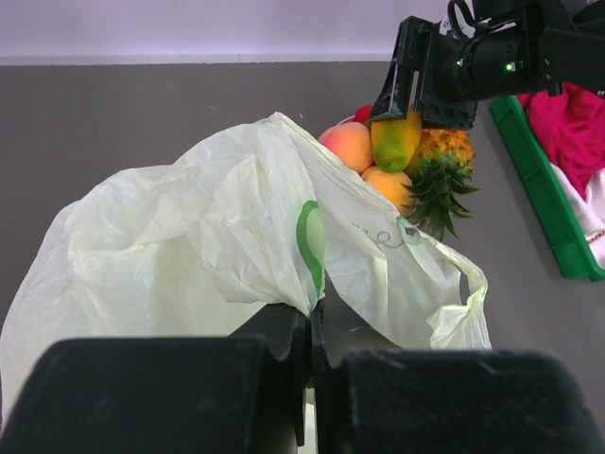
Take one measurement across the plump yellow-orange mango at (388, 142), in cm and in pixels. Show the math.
Physical size ≈ 6.0 cm
Endpoints: (371, 144), (420, 140)
Apparent size = √((420 − 371)² + (144 − 140)²) = 49 px
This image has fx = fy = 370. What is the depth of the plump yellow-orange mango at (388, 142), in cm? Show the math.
Distance = focal length × physical size / apparent size = 370 × 6.0 / 49 = 45.3 cm
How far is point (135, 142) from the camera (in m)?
0.50
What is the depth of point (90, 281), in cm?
16.5
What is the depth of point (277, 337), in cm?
8.0
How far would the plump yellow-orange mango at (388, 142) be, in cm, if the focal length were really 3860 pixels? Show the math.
Distance = focal length × physical size / apparent size = 3860 × 6.0 / 49 = 472.7 cm
